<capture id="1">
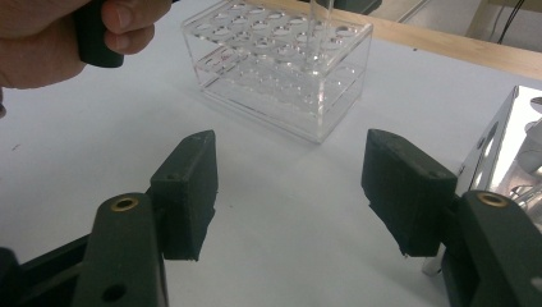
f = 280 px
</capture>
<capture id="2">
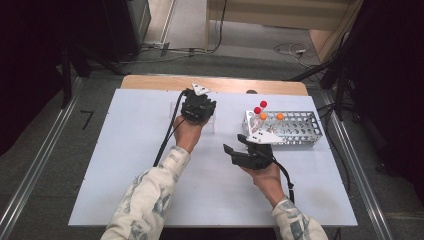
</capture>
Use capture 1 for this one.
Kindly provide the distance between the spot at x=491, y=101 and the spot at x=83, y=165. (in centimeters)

Around 38.2 cm

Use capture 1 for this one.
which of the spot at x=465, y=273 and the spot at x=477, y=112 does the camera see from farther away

The spot at x=477, y=112

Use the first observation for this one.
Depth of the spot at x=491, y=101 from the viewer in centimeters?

Around 26.1 cm

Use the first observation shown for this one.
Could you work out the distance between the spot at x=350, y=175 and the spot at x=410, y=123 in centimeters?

Around 8.5 cm

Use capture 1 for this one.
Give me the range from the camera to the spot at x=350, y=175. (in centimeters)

Around 22.0 cm

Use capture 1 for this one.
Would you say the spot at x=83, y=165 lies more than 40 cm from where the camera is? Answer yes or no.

No

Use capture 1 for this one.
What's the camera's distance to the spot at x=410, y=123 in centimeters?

Around 25.2 cm

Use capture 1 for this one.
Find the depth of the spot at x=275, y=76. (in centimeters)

Around 23.0 cm

